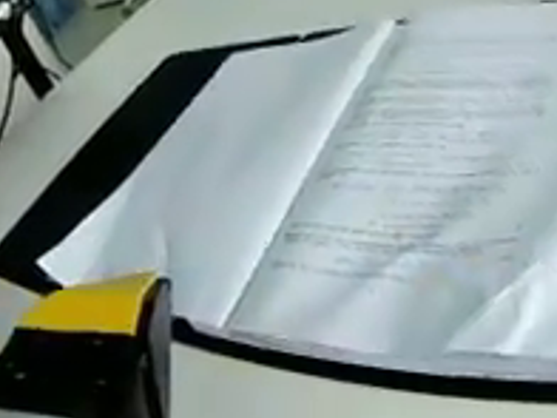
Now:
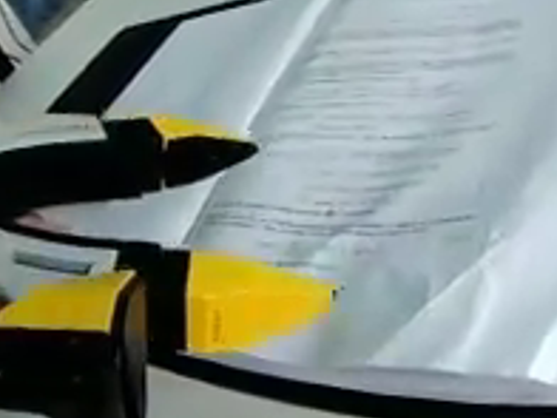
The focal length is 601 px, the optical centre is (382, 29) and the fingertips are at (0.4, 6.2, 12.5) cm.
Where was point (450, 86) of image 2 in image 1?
[493, 133]
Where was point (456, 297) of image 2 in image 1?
[507, 301]
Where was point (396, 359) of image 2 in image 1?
[463, 347]
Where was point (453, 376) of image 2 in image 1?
[507, 359]
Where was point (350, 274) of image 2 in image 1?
[419, 284]
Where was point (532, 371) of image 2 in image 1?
out of view
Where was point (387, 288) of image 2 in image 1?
[451, 295]
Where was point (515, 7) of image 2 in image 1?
[547, 65]
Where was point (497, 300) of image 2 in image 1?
[541, 303]
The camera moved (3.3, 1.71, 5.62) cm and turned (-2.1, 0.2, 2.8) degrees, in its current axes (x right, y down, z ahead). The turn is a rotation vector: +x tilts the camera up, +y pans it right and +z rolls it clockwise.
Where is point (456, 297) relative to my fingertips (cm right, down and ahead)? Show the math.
In image 1: (507, 301)
Lens distortion: too large to triangulate
Depth by eye ≈ 17.5 cm
Right of the camera ≈ 2.3 cm
Down from the camera ≈ 8.4 cm
From the fingertips = (right, down, depth) - fingertips = (2.3, 8.4, 17.5) - (0.4, 6.2, 12.5) = (1.9, 2.2, 5.0) cm
Is that point where the fingertips would close? no
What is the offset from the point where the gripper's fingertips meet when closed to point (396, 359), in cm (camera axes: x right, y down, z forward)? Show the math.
In image 1: (463, 347)
Lens distortion: too large to triangulate
Depth by eye ≈ 16.4 cm
Right of the camera ≈ 0.4 cm
Down from the camera ≈ 10.1 cm
From the fingertips = (right, down, depth) - fingertips = (0.4, 10.1, 16.4) - (0.4, 6.2, 12.5) = (0.0, 3.9, 3.9) cm
Is that point where the fingertips would close? no
